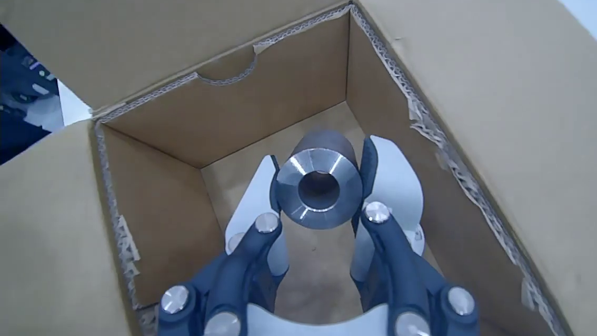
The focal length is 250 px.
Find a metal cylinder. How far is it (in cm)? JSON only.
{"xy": [337, 206], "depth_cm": 10.4}
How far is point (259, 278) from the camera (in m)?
0.078
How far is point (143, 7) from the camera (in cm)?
15.9
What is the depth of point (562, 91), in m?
0.163
